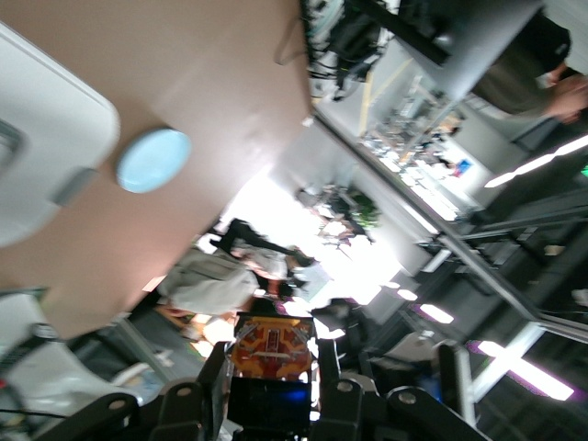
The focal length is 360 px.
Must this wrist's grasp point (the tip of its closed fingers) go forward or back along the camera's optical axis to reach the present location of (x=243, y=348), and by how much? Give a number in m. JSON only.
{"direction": "back", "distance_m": 0.021}

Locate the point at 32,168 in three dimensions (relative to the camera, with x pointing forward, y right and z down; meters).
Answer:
(0.429, -0.321, -0.068)

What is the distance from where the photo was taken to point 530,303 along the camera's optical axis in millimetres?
1219

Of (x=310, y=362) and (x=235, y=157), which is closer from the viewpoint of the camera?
(x=310, y=362)

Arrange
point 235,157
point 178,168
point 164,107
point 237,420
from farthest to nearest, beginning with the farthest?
point 235,157
point 178,168
point 164,107
point 237,420

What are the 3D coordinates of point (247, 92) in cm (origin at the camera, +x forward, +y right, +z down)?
(95.4, -13.2, -35.5)

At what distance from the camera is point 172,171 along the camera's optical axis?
36.49 inches

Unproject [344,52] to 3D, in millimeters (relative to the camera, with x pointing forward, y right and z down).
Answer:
(1123, 152, -544)

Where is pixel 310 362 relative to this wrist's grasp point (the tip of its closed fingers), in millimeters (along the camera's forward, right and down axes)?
(-23, 16, -7)

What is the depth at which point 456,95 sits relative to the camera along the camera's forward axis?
1.068 meters

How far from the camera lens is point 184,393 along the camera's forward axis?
0.114 metres

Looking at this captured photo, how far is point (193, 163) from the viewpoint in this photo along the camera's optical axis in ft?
3.331

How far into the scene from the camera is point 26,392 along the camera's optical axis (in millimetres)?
697

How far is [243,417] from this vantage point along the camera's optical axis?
135mm

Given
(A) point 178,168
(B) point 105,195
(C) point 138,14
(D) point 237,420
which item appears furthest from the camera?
(A) point 178,168

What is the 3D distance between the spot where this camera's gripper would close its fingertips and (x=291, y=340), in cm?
2.4

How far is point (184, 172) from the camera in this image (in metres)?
1.018

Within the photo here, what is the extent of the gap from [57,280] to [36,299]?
0.063 metres

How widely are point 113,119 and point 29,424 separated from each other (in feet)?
2.008

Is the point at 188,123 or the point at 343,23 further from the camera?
the point at 343,23

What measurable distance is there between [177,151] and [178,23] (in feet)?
1.070

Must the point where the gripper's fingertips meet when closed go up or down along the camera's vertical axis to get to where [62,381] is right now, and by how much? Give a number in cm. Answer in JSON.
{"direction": "down", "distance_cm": 26.3}

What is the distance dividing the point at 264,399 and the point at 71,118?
430 millimetres

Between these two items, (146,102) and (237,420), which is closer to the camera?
(237,420)

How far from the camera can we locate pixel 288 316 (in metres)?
0.157

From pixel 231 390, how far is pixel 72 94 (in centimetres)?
41.0

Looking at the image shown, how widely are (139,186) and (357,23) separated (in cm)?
78.0
